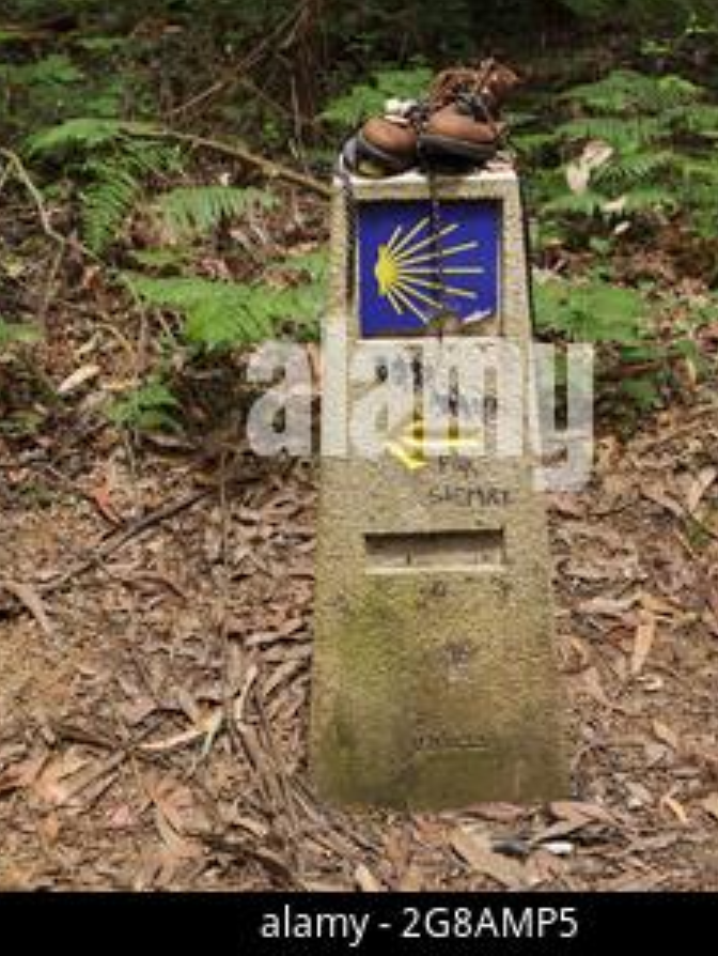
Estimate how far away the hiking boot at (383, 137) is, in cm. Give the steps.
Edge pixels: (338, 157), (418, 156)
Real size ≈ 18.7 cm
Apparent size = √((418 - 338)² + (157 - 156)²) = 80 px
Focal length ≈ 1350 px
Depth = focal length · real size / apparent size = 1350 · 18.7 / 80 = 315.6 cm
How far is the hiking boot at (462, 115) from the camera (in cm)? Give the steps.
Edge pixels: (468, 64), (468, 170)
Real size ≈ 24.7 cm
Apparent size = 170 - 64 = 106 px
Depth = focal length · real size / apparent size = 1350 · 24.7 / 106 = 314.6 cm
